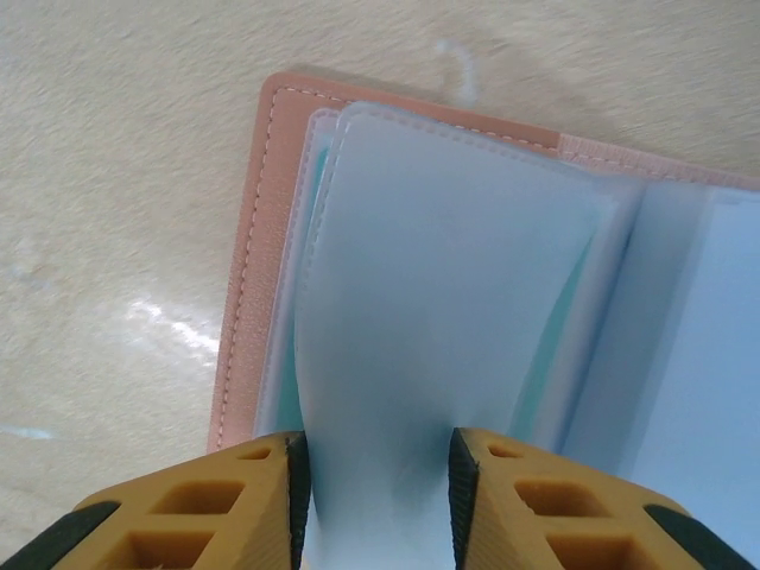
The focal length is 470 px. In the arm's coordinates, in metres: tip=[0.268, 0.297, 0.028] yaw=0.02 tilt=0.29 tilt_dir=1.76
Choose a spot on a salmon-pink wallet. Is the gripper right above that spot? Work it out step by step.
Salmon-pink wallet: pixel (299, 106)
Going straight down, the gripper lands at: (380, 448)
Gap right in the picture ≈ -0.018 m
Gap up in the picture ≈ 0.068 m
Picture right, in the arm's axes = (cos(yaw), sin(yaw)) = (cos(0.02), sin(0.02)) = (1.000, 0.020)
Picture up, in the arm's axes = (-sin(yaw), cos(yaw)) = (-0.020, 1.000)
Move = gap right · picture right + gap up · picture up = -0.018 · (1.000, 0.020) + 0.068 · (-0.020, 1.000) = (-0.019, 0.068) m
New position = tip + move = (0.268, 0.297) + (-0.019, 0.068) = (0.249, 0.365) m
Length of the move = √((-0.019)² + 0.068²) = 0.071 m
Lined up (within 0.02 m)? 0.071 ≥ 0.02, so no
